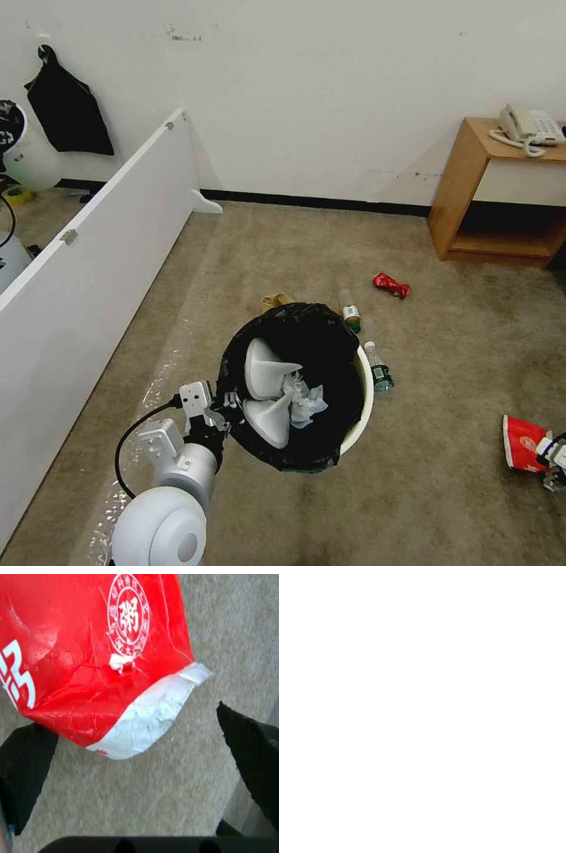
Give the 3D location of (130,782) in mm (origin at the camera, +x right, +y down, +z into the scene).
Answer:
(-9, 55, 201)

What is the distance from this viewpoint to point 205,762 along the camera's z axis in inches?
11.23

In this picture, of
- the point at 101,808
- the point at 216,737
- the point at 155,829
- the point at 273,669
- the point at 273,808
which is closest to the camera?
the point at 273,808

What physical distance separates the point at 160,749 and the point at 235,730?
118 millimetres

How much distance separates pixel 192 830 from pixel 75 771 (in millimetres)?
216

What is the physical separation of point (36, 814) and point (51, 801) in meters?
0.012

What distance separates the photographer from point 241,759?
4.17 inches

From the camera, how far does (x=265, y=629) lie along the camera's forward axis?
0.338 meters

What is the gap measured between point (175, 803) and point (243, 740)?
0.564 feet

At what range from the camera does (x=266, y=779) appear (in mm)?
90

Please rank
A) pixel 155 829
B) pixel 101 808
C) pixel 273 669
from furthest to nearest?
1. pixel 273 669
2. pixel 155 829
3. pixel 101 808

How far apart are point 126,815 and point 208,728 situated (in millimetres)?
149

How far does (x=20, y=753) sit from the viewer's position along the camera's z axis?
0.246 ft

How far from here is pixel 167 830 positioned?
25.4 centimetres

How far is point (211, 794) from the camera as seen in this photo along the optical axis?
1.029 ft

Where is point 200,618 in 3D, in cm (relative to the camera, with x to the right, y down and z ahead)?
(7.3, -8.6, 23.1)

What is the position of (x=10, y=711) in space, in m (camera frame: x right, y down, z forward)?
(-0.087, -0.001, 0.122)

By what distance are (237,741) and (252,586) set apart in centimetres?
26.8

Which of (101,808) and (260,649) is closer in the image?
(101,808)

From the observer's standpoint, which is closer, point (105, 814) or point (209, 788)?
point (105, 814)

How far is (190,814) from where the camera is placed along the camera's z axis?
285 mm

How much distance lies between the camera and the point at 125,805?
20.0cm
